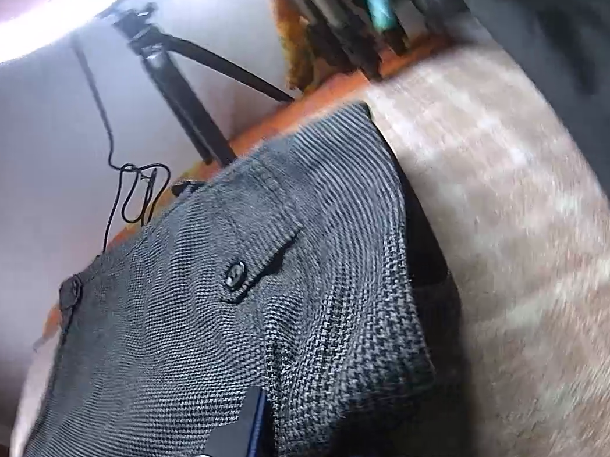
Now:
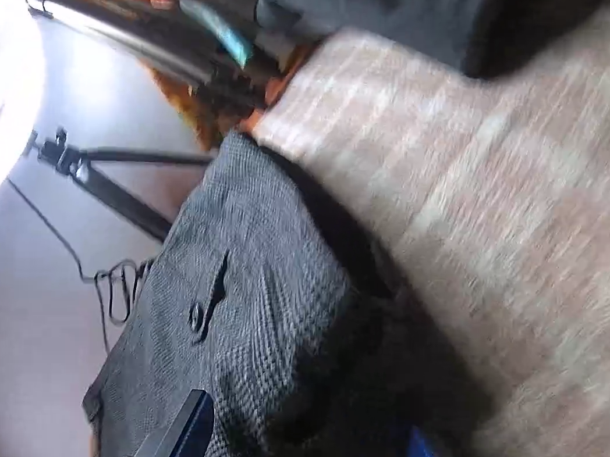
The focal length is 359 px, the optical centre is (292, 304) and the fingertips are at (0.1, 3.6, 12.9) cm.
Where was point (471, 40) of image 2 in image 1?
out of view
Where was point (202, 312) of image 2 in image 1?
[246, 275]
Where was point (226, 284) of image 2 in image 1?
[287, 261]
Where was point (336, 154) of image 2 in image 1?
[447, 180]
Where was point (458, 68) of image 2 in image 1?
[607, 182]
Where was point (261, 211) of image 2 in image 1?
[355, 208]
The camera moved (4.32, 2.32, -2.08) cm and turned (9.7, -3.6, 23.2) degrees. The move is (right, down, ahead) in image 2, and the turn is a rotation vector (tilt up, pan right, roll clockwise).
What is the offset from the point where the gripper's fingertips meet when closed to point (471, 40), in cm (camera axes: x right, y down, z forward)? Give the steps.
Match in image 1: out of view, so can't triangulate
Depth by eye ≈ 11.3 cm
Right of the camera ≈ 8.0 cm
Down from the camera ≈ -11.9 cm
Offset = (right, down, depth) - fingertips = (8.0, -11.9, 11.3) - (0.1, 3.6, 12.9) = (7.9, -15.5, -1.6) cm
Between the fingers? no
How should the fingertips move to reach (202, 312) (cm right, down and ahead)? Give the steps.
Match in image 1: (246, 275)
Lens distortion: small
With the camera's turn undone = (246, 275) rotated by (-9.7, 3.6, -23.2) degrees = (273, 350)
Disparity in x = 273 - 202 = 71 px
Pixels from centre = 273 - 292 = -19 px
Depth = (focal length · move right - pixels from centre · move ahead) / disparity = (359 · 4.32 - (-19) · (-2.08)) / 71 = (1550.88 - 39.52) / 71 = 1511.36 / 71 = 21.3 cm
Right of the camera = (x - centre x) · depth / focal length = (202 - 292) · 21.3 / 359 = -5.3 cm
Down from the camera = (y - centre y) · depth / focal length = (312 - 304) · 21.3 / 359 = 0.5 cm
Offset = (right, down, depth) - fingertips = (-5.3, 0.5, 21.3) - (0.1, 3.6, 12.9) = (-5.4, -3.1, 8.4) cm
Between the fingers? no
